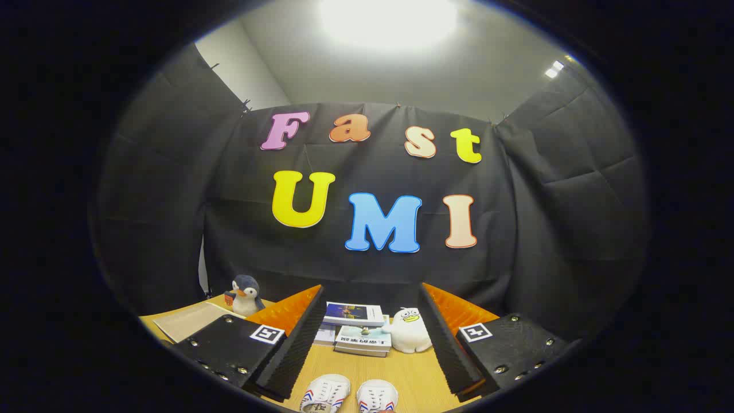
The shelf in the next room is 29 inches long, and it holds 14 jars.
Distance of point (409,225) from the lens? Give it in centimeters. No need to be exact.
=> 91 centimetres
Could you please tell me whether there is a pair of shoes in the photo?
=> Yes, there is.
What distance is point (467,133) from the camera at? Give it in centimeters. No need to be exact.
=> 102 centimetres
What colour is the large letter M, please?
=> The letter M is blue.
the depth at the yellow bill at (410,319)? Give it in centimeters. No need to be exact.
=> 49 centimetres
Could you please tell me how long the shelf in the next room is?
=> The shelf in the next room is 29 inches long.
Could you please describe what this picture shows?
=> A fisheye view shows a two-fingered gripper over a wooden table with plush toys, books and shoes, in front of a dark cloth backdrop with colourful letters spelling "Fast UMI".
